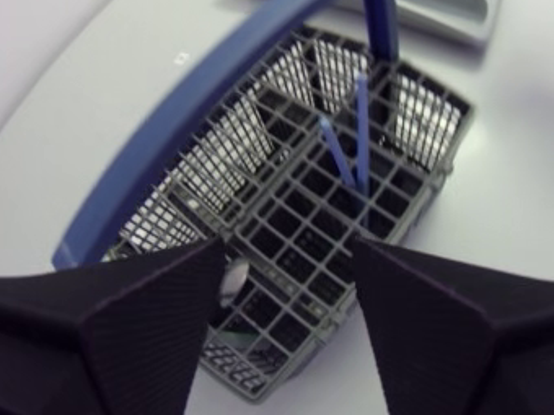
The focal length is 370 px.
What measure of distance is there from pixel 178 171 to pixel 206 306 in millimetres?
142

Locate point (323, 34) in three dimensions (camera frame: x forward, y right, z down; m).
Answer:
(0.245, 0.034, -0.124)

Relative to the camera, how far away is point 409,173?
19.7 centimetres

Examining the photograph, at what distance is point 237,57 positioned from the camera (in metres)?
0.121

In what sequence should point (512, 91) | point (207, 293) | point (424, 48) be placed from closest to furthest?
point (207, 293), point (512, 91), point (424, 48)

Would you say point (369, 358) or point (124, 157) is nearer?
point (124, 157)

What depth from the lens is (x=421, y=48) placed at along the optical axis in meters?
0.365

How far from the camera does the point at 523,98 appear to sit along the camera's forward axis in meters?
0.316

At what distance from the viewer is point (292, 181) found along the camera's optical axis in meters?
0.208

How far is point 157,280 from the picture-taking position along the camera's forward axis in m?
0.069

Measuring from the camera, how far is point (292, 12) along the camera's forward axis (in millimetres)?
125

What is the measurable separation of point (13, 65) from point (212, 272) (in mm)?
605

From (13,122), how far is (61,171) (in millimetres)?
190

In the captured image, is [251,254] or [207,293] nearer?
[207,293]

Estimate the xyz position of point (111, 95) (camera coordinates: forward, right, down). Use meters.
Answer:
(0.444, -0.224, -0.144)

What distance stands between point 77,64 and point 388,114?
1.648 feet

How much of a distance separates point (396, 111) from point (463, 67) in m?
0.206

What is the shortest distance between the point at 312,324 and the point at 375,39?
0.172 meters

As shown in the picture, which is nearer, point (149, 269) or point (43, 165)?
point (149, 269)

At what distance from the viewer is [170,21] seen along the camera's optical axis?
18.72 inches

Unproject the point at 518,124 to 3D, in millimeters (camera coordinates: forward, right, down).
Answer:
(309, 245, -75)

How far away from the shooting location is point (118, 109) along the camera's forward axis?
42.9 cm

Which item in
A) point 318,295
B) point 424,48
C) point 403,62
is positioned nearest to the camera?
point 318,295
